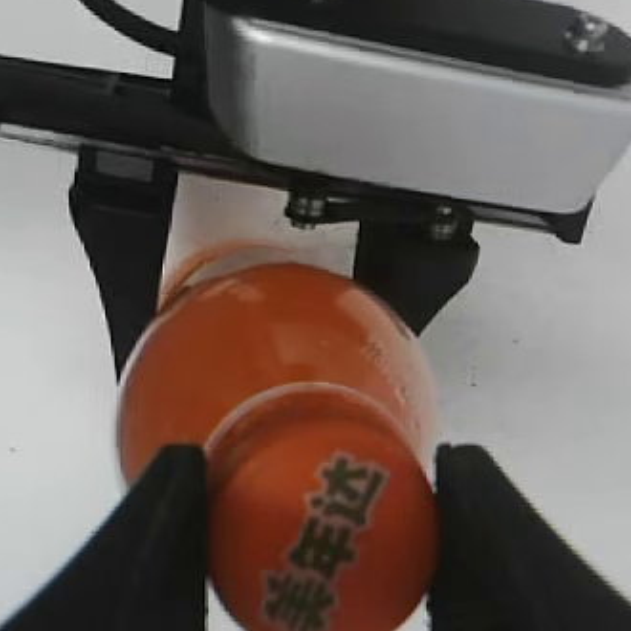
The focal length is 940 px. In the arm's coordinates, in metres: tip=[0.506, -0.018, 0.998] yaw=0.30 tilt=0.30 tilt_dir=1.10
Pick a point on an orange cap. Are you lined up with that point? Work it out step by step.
Orange cap: at (324, 545)
Spot straight below the gripper: (324, 518)
Gap right in the picture ~ -0.002 m
Gap up in the picture ~ 0.001 m
Picture right, in the arm's axes = (cos(yaw), sin(yaw)) = (cos(0.30), sin(0.30)) = (0.955, 0.296)
Picture up, in the arm's axes = (-sin(yaw), cos(yaw)) = (-0.296, 0.955)
Move = gap right * picture right + gap up * picture up = -0.002 * (0.955, 0.296) + 0.001 * (-0.296, 0.955) = (-0.002, 0.000) m
Target = tip + move = (0.506, -0.018) + (-0.002, 0.000) = (0.504, -0.018) m
Distance to move = sqrt((-0.002)**2 + 0.000**2) = 0.002 m
Lined up (within 0.02 m)? 0.002 < 0.02, so yes
